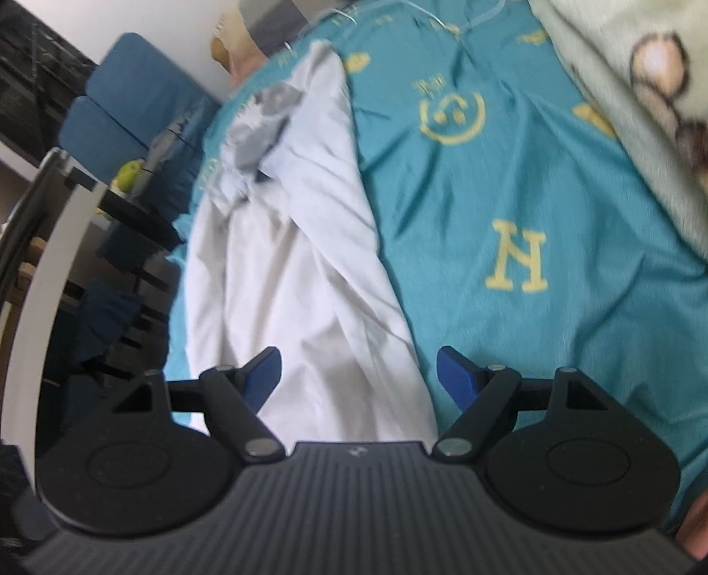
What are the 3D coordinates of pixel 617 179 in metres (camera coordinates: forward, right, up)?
(0.201, 0.211, 0.080)

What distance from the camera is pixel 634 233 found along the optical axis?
0.18 meters

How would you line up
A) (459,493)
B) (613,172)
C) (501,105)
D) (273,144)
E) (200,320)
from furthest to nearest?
1. (273,144)
2. (200,320)
3. (501,105)
4. (613,172)
5. (459,493)

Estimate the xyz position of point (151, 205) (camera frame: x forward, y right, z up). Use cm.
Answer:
(108.5, -81.2, 28.1)

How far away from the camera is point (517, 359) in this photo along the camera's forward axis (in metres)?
0.17

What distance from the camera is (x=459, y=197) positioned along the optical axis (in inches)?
10.33

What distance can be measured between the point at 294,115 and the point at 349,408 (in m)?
0.43

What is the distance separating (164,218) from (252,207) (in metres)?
1.01

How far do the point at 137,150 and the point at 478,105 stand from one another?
1573mm

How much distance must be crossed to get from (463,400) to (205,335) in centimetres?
29.4

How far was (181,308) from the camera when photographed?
47.1cm

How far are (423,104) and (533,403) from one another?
13.31 inches

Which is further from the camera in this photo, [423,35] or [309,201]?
[423,35]

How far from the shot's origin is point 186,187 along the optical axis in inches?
44.83

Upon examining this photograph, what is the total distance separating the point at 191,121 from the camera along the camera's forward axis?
1059 millimetres

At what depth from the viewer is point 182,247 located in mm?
550

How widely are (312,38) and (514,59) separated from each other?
66.6 cm

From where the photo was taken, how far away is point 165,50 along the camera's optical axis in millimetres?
1006

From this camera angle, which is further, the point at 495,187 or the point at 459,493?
the point at 495,187

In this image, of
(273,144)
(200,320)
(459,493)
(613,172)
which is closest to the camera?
(459,493)

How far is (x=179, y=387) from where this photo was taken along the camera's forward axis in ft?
0.27

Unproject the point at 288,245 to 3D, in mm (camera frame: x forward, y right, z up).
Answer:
(319, -70, 31)

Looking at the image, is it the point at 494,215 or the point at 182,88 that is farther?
the point at 182,88
